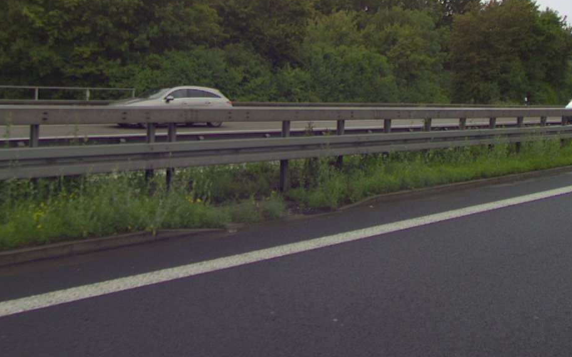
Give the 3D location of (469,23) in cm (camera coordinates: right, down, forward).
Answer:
(1562, -1278, 5360)

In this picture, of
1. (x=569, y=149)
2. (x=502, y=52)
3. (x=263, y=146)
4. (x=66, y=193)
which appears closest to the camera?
(x=66, y=193)

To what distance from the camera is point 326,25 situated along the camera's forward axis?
132 ft

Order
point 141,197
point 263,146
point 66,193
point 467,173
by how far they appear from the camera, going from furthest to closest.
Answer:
point 467,173
point 263,146
point 141,197
point 66,193

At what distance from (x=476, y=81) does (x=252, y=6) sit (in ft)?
85.5

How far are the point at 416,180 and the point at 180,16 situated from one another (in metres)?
22.6

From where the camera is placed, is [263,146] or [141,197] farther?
[263,146]

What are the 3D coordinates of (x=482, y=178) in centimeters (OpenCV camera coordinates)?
(356, -2, 1182)

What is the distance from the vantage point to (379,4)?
71070 millimetres

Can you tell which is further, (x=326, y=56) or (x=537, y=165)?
(x=326, y=56)

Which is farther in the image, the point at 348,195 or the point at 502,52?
the point at 502,52

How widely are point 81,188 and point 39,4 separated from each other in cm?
2363

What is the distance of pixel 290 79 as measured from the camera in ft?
109

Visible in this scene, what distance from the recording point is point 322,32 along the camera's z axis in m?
38.8

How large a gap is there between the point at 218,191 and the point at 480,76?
155 feet

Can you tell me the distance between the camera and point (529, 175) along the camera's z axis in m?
13.2

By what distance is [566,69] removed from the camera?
196ft

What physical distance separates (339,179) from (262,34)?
31494 millimetres

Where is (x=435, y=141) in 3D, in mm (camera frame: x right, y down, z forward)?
(2743, -679, 11814)

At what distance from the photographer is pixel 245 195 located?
9262mm

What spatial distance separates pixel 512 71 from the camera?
169ft

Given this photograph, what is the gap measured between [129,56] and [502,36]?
3432 cm

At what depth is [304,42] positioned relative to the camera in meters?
37.2
